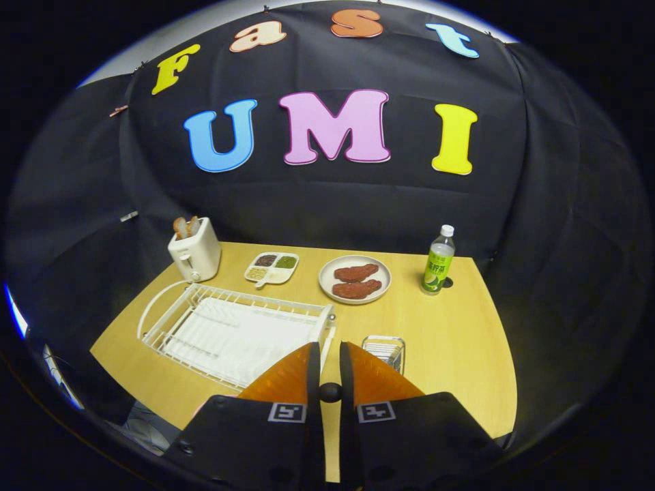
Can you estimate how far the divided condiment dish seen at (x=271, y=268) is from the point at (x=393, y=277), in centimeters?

36.3 cm

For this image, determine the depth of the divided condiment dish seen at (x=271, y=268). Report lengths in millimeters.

Close to 667 mm.

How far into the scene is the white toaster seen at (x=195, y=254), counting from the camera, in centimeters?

57.5 cm, roughly.

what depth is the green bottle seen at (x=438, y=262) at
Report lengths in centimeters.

Maybe 48.1 cm.

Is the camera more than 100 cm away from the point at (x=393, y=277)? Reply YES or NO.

NO

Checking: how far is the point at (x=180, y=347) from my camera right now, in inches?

15.3 in.

